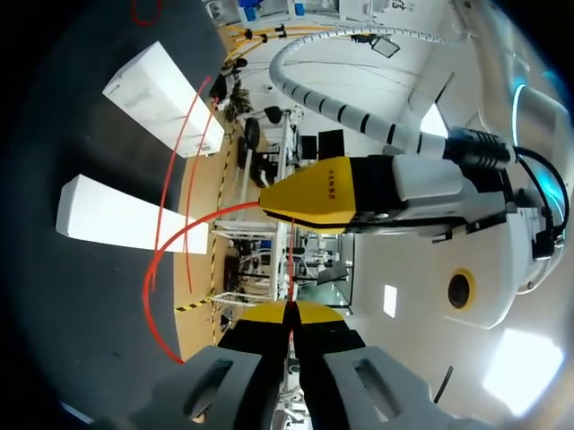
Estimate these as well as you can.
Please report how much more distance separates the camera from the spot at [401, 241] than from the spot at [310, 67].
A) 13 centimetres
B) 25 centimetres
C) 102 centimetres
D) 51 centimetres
C)
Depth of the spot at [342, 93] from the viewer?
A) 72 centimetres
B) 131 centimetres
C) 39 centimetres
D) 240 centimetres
D)
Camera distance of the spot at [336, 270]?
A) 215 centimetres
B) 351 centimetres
A)
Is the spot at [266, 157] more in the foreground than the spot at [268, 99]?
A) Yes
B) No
B)
